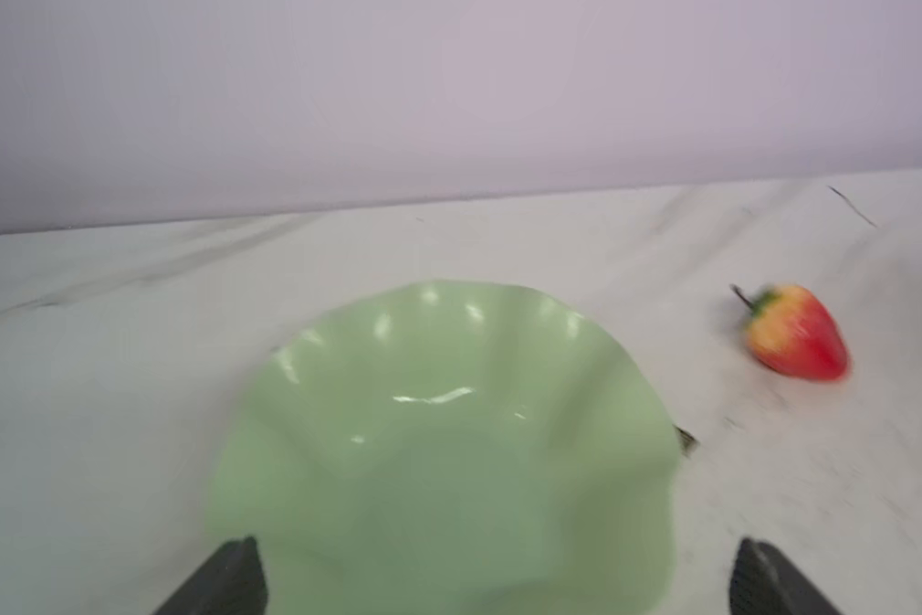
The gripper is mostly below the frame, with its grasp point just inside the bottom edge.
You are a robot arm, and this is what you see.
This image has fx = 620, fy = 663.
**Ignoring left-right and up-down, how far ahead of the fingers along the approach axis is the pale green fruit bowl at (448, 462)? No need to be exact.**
21cm

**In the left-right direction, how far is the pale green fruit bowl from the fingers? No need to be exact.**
Left 3cm

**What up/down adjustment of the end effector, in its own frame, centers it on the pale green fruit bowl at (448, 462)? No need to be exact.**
Down 19cm

